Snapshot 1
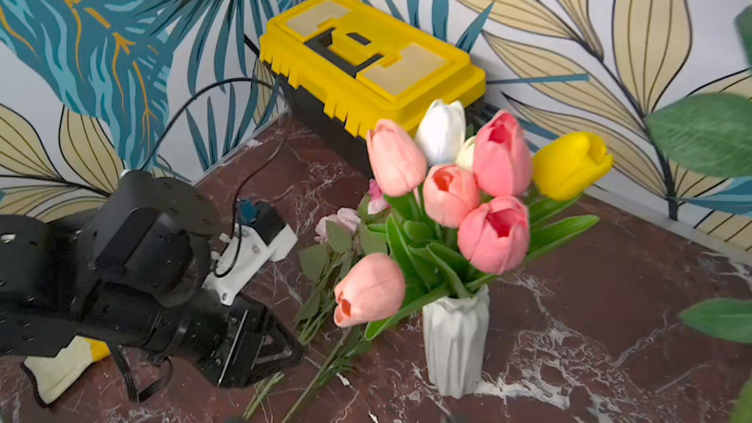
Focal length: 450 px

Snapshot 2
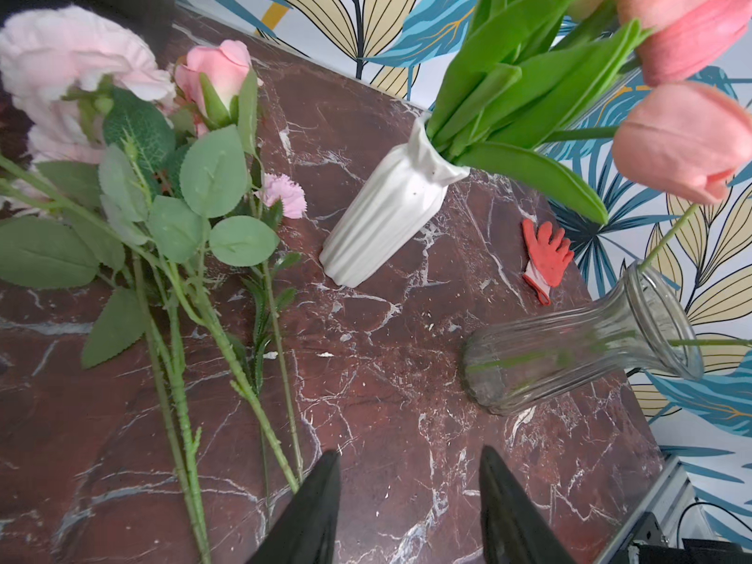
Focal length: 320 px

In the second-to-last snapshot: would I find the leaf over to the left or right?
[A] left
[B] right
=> B
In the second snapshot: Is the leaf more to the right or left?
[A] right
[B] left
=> B
